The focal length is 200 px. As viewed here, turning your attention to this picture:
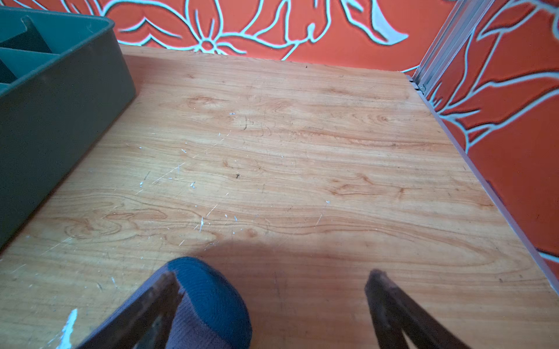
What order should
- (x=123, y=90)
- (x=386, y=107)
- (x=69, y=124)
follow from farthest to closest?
(x=386, y=107) > (x=123, y=90) > (x=69, y=124)

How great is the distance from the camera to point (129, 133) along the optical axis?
0.244 metres

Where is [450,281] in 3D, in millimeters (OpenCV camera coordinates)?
(150, 89, 165)

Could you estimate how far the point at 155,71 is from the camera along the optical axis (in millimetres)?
334

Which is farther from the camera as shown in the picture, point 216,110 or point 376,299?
point 216,110

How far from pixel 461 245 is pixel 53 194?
394 millimetres

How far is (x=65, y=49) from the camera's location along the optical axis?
0.263 metres

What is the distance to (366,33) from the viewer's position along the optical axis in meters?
0.378

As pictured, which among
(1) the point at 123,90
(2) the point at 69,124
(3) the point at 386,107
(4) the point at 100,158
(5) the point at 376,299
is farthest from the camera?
(3) the point at 386,107

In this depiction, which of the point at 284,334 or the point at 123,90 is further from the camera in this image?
the point at 123,90

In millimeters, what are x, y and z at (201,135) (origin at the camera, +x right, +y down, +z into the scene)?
(-92, -40, 250)

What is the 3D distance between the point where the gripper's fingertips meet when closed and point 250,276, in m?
0.072

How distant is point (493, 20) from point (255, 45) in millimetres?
398

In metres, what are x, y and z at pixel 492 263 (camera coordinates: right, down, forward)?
(0.199, 0.080, 0.176)

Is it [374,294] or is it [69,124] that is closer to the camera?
[374,294]

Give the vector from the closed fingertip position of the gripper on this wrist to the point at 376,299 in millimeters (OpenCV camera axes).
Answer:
(47, 4, -8)

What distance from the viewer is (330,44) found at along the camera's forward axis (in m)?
0.395

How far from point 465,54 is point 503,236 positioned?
12.62 inches

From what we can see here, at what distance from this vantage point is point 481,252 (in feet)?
0.596

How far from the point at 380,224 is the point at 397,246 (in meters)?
0.022

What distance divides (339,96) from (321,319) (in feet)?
0.962

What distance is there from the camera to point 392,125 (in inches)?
11.39

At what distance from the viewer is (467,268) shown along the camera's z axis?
0.565 ft

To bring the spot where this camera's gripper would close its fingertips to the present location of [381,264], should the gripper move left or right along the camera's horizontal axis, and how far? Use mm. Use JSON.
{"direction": "right", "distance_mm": 95}

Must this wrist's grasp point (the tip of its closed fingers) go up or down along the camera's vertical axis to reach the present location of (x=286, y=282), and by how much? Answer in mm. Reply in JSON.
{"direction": "down", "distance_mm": 34}

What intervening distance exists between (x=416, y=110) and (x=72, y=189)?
1.515 feet

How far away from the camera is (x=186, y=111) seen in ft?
0.911
